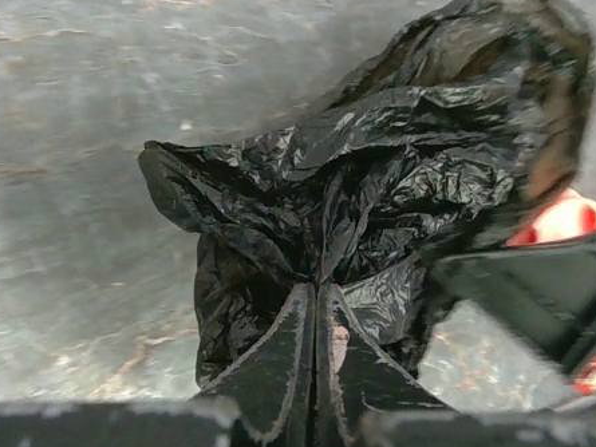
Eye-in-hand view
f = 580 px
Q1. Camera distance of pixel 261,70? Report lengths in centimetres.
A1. 30.7 cm.

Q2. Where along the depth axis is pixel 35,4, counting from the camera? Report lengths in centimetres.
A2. Approximately 24.6 cm.

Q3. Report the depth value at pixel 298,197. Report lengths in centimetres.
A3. Around 17.5 cm.

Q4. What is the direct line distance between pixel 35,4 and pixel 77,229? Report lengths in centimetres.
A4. They're about 9.6 cm apart.

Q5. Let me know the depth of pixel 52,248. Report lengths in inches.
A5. About 9.8 in.

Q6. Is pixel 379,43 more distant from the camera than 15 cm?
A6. Yes

